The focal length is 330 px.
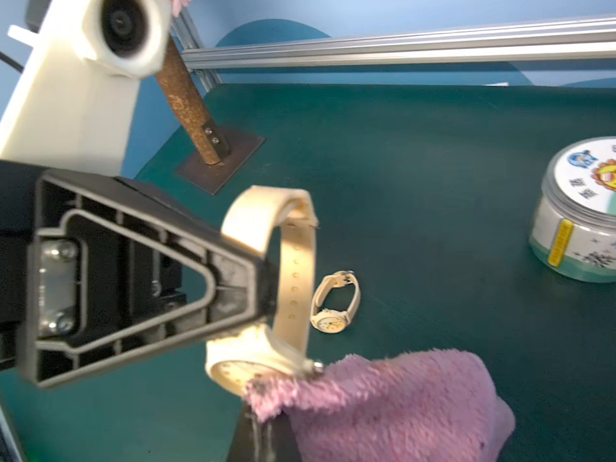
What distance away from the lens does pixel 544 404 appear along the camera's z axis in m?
0.297

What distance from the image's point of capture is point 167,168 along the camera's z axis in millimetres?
670

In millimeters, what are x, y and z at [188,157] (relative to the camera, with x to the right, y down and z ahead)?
(-258, -147, 667)

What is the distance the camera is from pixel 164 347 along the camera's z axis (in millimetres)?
98

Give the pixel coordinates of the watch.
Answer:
(285, 282)

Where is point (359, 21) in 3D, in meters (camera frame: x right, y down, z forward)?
(0.082, -0.331, 0.577)

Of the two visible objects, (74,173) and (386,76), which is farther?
(386,76)

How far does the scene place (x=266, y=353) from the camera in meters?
0.097

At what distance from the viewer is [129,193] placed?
0.346 feet

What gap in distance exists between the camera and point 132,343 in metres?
0.101

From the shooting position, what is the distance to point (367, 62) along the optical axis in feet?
1.826

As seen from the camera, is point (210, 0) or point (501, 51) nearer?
point (501, 51)

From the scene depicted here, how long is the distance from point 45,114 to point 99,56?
0.027m

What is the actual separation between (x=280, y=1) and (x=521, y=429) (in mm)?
669

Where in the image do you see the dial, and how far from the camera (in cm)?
(233,369), 10.4 cm

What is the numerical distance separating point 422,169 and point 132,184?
0.430 meters

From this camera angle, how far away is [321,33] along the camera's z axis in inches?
24.54

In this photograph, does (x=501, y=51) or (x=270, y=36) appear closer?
(x=501, y=51)

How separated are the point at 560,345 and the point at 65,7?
15.90 inches
